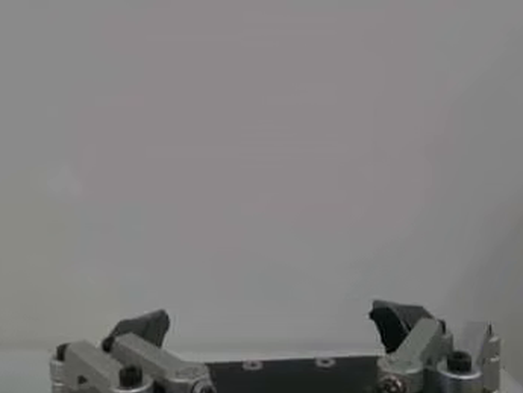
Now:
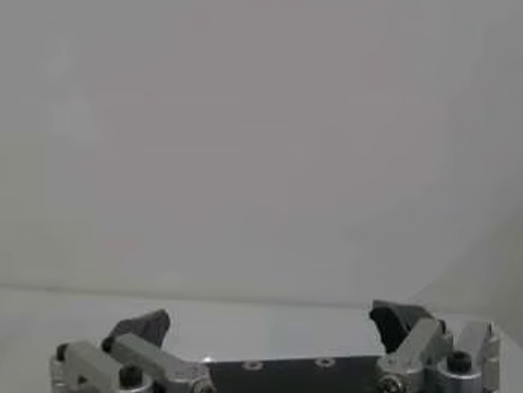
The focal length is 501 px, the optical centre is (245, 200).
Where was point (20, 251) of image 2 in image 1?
[8, 308]
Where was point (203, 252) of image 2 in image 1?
[194, 299]
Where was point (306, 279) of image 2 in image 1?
[299, 320]
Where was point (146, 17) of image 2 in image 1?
[123, 70]
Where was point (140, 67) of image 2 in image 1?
[120, 120]
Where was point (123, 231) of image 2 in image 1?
[112, 282]
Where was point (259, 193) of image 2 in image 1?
[246, 237]
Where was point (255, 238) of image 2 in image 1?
[245, 282]
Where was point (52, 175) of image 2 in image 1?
[37, 231]
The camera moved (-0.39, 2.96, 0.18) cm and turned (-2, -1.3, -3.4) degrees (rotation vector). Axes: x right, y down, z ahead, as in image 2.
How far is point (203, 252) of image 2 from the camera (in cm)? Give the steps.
Match in image 1: (194, 299)
Lens distortion: small
Without the rotation = (194, 299) rotated by (2, 1.3, 3.4) degrees = (201, 278)
Disparity in y = 278 - 252 = 26 px
Pixels from centre = 278 - 200 = 78 px
Depth = (focal length · move down - pixels from centre · move ahead) / disparity = (501 · 2.96 - 78 · 0.18) / 26 = (1482.96 - 14.04) / 26 = 1468.92 / 26 = 56.5 cm
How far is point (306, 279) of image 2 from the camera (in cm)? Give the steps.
Match in image 1: (299, 320)
Lens distortion: small
Without the rotation = (299, 320) rotated by (2, 1.3, 3.4) degrees = (303, 305)
Disparity in y = 305 - 279 = 26 px
Pixels from centre = 305 - 200 = 105 px
Depth = (focal length · move down - pixels from centre · move ahead) / disparity = (501 · 2.96 - 105 · 0.18) / 26 = (1482.96 - 18.9) / 26 = 1464.06 / 26 = 56.3 cm
